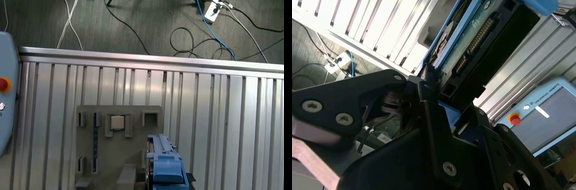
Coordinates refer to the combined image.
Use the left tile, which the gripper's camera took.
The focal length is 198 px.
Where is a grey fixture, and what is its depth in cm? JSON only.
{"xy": [99, 149], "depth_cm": 47.4}
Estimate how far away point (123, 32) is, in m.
1.344
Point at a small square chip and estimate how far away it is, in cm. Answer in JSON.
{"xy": [118, 122], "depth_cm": 46.8}
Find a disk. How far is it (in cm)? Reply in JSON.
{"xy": [166, 166], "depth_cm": 12.7}
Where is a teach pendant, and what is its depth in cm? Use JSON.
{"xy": [0, 94], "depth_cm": 44.8}
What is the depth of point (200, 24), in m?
1.353
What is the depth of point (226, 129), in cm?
49.3
